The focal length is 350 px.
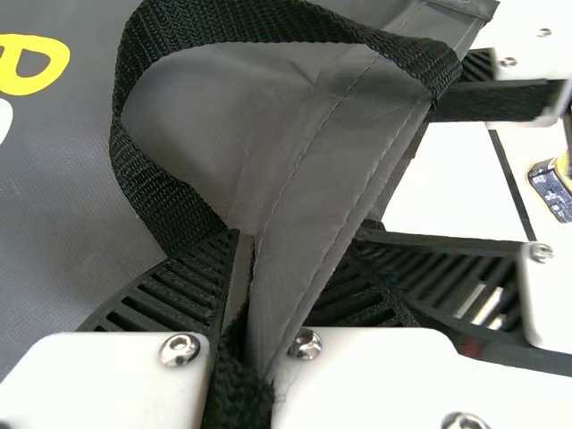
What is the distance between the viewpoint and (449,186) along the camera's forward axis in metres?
0.440

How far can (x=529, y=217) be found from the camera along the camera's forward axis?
1.511 feet

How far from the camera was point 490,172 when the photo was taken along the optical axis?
1.525ft

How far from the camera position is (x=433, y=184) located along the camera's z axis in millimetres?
435

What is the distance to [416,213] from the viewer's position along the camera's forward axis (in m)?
0.418

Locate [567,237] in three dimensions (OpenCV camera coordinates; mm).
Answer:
(376, 38, 460)

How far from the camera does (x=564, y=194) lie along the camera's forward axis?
45.3 centimetres

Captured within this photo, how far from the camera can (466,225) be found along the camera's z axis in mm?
430

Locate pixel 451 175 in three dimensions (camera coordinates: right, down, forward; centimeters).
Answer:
(21.3, -4.3, 44.6)

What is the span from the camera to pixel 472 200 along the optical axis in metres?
0.442

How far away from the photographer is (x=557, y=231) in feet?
1.510
